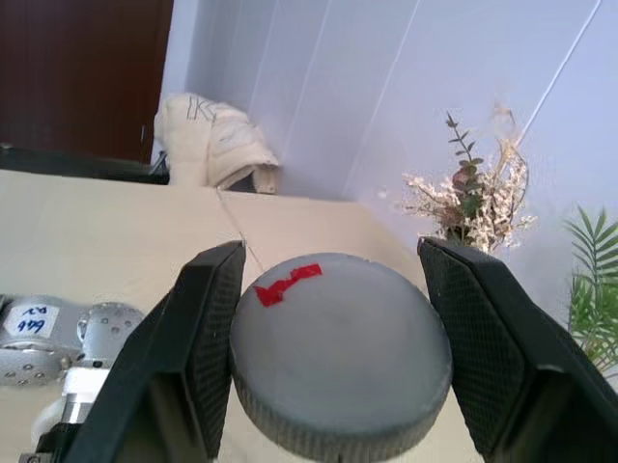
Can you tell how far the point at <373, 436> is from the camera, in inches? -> 2.5 in.
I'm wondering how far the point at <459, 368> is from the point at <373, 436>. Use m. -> That's roughly 0.026 m.
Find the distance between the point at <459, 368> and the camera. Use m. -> Roughly 0.079 m from the viewpoint.
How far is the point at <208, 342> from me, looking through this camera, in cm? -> Roughly 6.6 cm from the viewpoint.
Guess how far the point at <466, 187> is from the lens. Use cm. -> Depth: 41.5 cm.
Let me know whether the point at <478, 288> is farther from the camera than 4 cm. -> yes
